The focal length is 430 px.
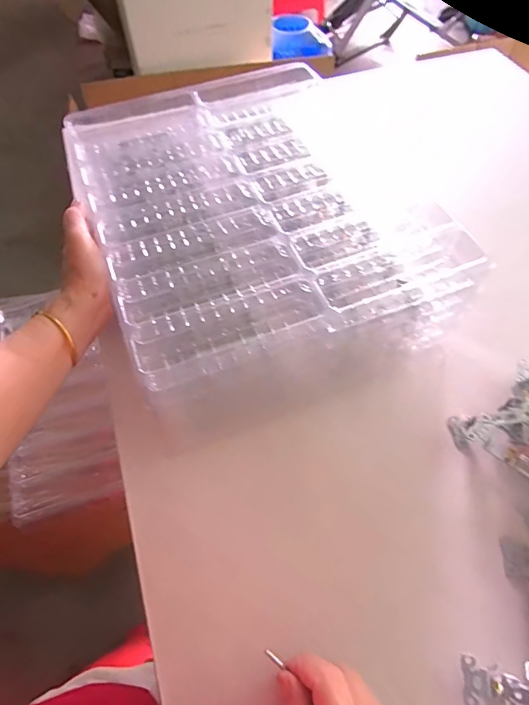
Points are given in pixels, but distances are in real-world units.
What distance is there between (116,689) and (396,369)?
43.4 centimetres

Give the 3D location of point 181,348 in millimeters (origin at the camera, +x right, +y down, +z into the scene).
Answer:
(-75, -3, 387)

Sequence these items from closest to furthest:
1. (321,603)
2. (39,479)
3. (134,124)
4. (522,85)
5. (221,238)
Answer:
(321,603) → (221,238) → (134,124) → (39,479) → (522,85)

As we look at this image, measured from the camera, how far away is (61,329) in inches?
17.33

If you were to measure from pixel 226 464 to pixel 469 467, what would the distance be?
24.8 centimetres

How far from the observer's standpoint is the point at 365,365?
1.630ft

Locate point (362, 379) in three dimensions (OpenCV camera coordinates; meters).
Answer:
(0.112, 0.030, 0.490)

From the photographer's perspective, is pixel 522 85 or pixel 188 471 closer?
pixel 188 471

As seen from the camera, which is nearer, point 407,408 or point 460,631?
point 460,631

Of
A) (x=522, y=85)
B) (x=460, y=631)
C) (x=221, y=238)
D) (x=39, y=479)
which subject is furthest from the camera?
(x=522, y=85)

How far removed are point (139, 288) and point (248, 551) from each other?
0.283 metres

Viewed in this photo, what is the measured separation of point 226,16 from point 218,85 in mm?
1358

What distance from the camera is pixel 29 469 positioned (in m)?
0.694

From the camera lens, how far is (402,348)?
1.671ft

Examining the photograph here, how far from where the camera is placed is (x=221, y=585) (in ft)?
1.354

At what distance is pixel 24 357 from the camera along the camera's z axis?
1.319 feet

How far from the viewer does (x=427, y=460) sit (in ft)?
1.461

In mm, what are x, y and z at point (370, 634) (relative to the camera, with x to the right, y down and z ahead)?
(95, 252, 384)

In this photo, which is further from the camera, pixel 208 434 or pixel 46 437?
pixel 46 437

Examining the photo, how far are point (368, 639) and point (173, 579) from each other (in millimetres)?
184

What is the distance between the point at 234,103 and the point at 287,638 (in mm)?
647

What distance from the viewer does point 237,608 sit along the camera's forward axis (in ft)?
1.324

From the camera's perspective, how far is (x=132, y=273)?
438 mm
